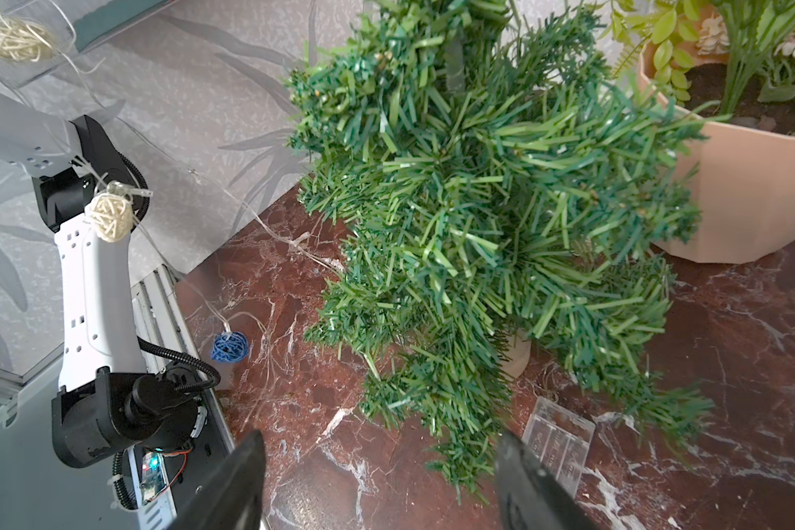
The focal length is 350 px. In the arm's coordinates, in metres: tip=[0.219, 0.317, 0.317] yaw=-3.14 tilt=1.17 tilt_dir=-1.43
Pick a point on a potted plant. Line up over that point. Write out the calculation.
Potted plant: pixel (759, 31)
Going straight down, the gripper lands at: (480, 521)
Error right in the image ≈ 0.280 m
Error up in the image ≈ 0.277 m
Image right, in the arm's axes = (cos(yaw), sin(yaw)) = (cos(-3.14), sin(-3.14)) = (-1.000, -0.002)
Image up, in the arm's axes = (-sin(yaw), cos(yaw)) = (0.002, -1.000)
Move = error right × image right + error up × image up = 0.280 × (-1.000, -0.002) + 0.277 × (0.002, -1.000) = (-0.279, -0.278) m
Target = tip + move = (0.219, 0.317) + (-0.279, -0.278) = (-0.060, 0.039) m
Distance to move = √((-0.279)² + (-0.278)²) = 0.394 m
Lined up before the move (within 0.02 m)? 0.394 ≥ 0.02, so no
